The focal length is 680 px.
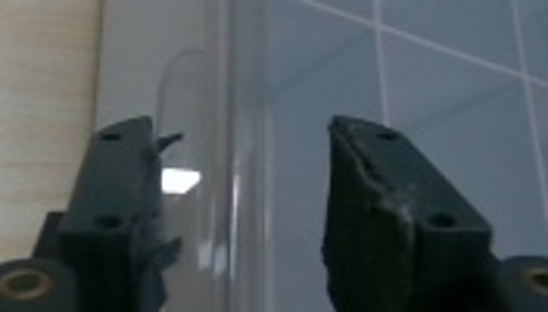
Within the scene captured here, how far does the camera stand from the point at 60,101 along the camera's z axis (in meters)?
0.186

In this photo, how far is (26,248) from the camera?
17.1cm

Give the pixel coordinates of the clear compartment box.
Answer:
(527,110)

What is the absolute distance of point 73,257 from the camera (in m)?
0.073

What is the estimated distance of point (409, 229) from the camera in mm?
77

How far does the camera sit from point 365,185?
87 mm

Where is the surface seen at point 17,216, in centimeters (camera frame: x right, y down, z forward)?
(-6.7, 1.6, 17.1)

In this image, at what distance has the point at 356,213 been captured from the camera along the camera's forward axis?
3.57 inches

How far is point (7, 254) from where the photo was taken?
0.551ft

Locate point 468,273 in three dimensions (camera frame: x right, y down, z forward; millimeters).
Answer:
(21, 13, 77)

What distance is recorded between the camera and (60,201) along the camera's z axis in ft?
0.590
